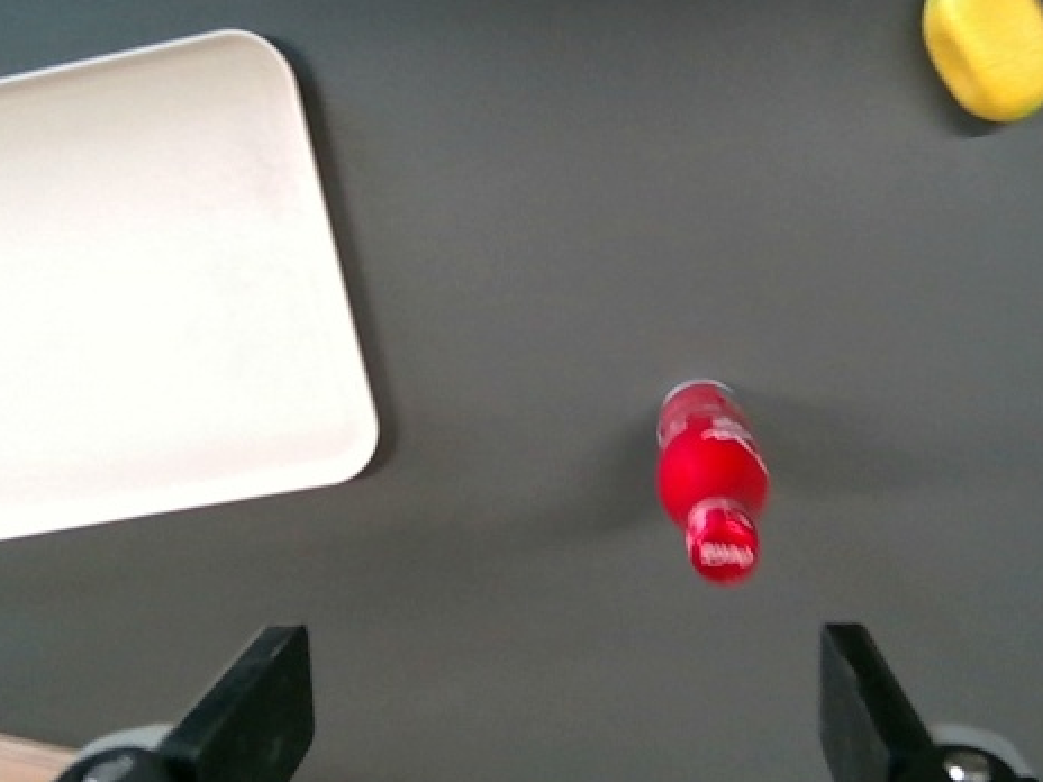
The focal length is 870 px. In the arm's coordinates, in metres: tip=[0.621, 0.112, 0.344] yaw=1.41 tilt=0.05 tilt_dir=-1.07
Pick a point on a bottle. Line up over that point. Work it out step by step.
Bottle: at (713, 477)
Spot straight below the gripper: (620, 338)
Error right in the picture ≈ 0.043 m
Error up in the picture ≈ -0.035 m
Picture right, in the arm's axes = (cos(yaw), sin(yaw)) = (cos(1.41), sin(1.41)) = (0.160, 0.987)
Picture up, in the arm's axes = (-sin(yaw), cos(yaw)) = (-0.987, 0.160)
Move = error right × picture right + error up × picture up = 0.043 × (0.160, 0.987) + (-0.035) × (-0.987, 0.160) = (0.041, 0.037) m
Goal = tip + move = (0.621, 0.112) + (0.041, 0.037) = (0.662, 0.149) m
Distance to move = √(0.041² + 0.037²) = 0.055 m
Lined up before the move (within 0.02 m)? 0.055 ≥ 0.02, so no
